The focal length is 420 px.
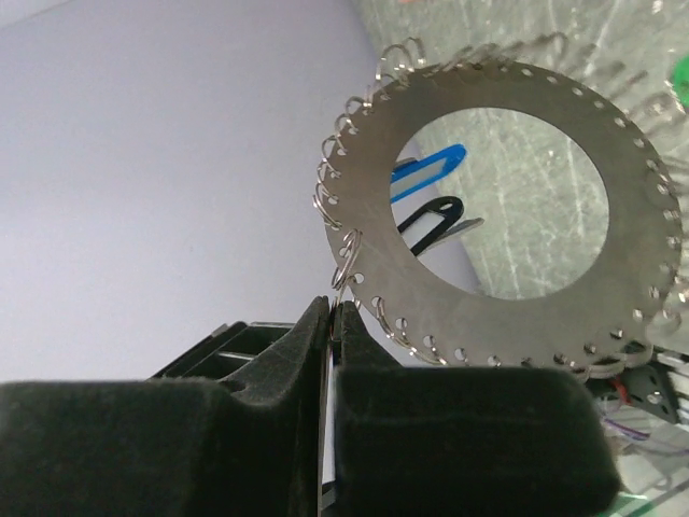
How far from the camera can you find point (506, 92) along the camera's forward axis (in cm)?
17.8

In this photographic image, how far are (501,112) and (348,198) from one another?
362mm

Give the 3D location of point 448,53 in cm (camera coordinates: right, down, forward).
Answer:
(11.5, -24.3, 50.5)

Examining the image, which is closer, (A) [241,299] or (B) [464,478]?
(B) [464,478]

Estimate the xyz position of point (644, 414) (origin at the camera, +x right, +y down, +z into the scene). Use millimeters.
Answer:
(333, 181, 477)

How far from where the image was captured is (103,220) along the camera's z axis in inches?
26.53

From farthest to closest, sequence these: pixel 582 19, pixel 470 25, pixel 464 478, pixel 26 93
pixel 26 93
pixel 470 25
pixel 582 19
pixel 464 478

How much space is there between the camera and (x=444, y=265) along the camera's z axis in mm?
777

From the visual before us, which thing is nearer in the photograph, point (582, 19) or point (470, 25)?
point (582, 19)

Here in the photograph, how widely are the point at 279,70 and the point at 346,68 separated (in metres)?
0.114

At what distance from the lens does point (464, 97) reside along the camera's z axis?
0.179 meters

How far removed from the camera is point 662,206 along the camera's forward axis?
0.158 metres

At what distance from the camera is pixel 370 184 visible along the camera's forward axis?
174 mm

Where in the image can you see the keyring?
(506, 329)

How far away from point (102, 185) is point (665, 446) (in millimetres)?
846

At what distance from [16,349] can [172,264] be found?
0.272 m

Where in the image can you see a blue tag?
[431, 170]

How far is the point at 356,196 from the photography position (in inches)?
6.84

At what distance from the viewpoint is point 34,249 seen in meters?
0.658
